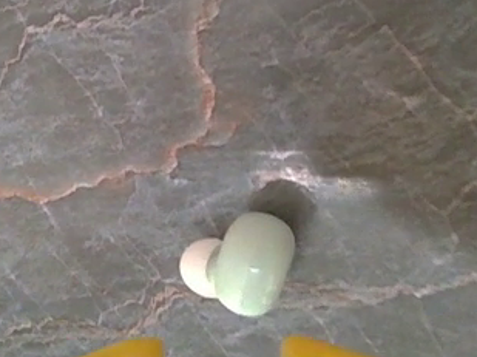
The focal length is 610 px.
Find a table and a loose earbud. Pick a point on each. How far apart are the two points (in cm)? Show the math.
Table: at (462, 3), depth ≈ 9.2 cm
Loose earbud: at (246, 263), depth ≈ 11.6 cm
Gap in the image plane ≈ 5.5 cm
Depth gap = 11.6 − 9.2 = 2.4 cm
Total distance = √(gap in the image plane² + depth gap²) = √(5.5² + 2.4²) = 6.0 cm
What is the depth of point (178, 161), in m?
0.128
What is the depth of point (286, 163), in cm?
11.7
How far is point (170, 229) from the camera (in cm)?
13.7
